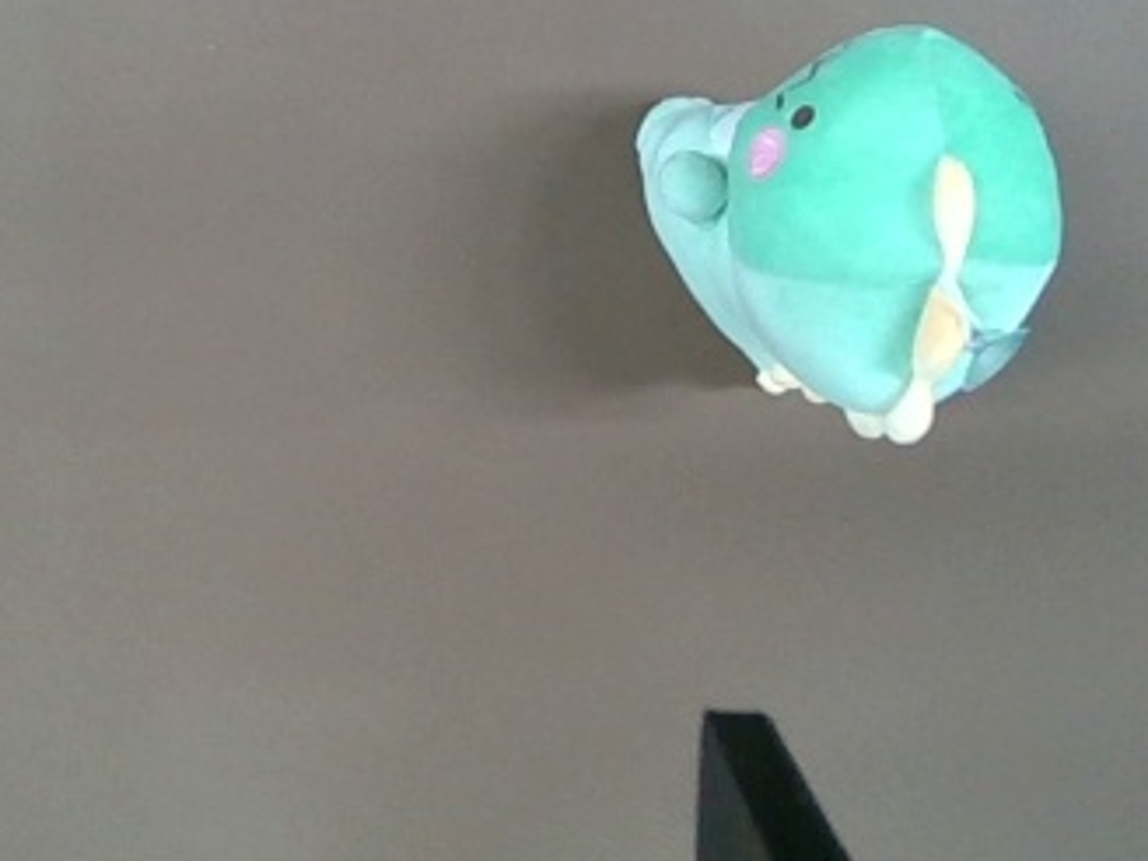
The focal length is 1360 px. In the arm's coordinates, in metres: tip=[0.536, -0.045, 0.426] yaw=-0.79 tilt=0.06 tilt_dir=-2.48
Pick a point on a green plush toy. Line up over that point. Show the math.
Green plush toy: pixel (859, 218)
Going straight down, the gripper lands at: (375, 216)
Gap right in the image ≈ 0.151 m
Gap up in the image ≈ 0.025 m
Image right, in the arm's axes = (cos(yaw), sin(yaw)) = (cos(-0.79), sin(-0.79)) = (0.704, -0.710)
Image up, in the arm's axes = (-sin(yaw), cos(yaw)) = (0.710, 0.704)
Move = gap right · image right + gap up · image up = 0.151 · (0.704, -0.710) + 0.025 · (0.710, 0.704) = (0.124, -0.090) m
Goal = tip + move = (0.536, -0.045) + (0.124, -0.090) = (0.660, -0.135) m
Distance to move = √(0.124² + (-0.090)²) = 0.153 m
Lined up before the move (within 0.02 m)? 0.153 ≥ 0.02, so no
